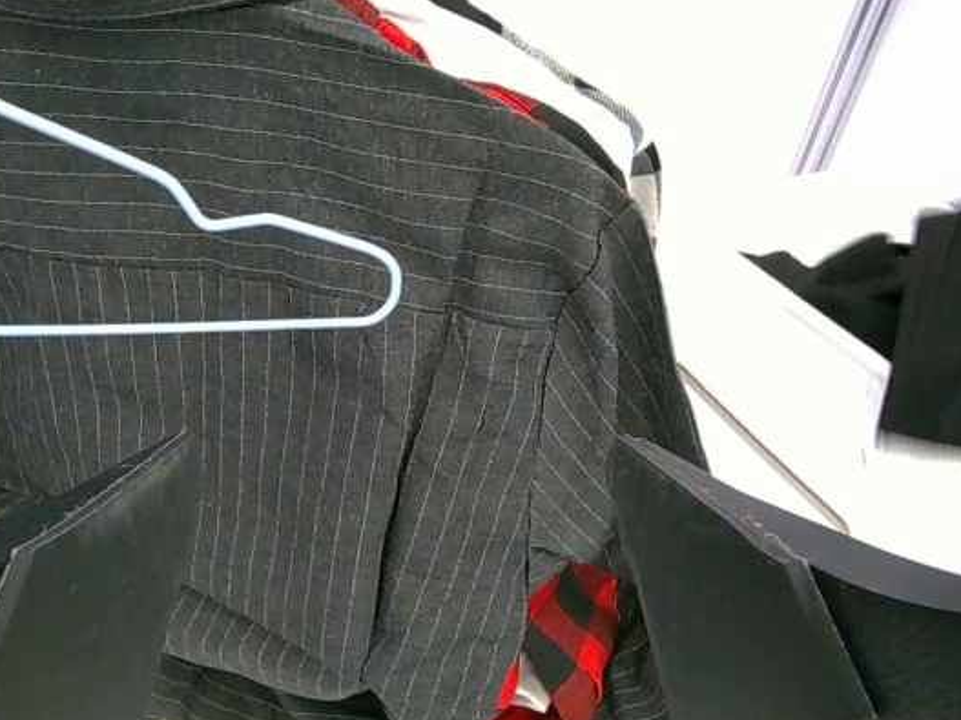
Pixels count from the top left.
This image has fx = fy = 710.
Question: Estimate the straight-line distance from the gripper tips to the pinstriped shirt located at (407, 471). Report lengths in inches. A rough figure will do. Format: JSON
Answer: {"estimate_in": 7}

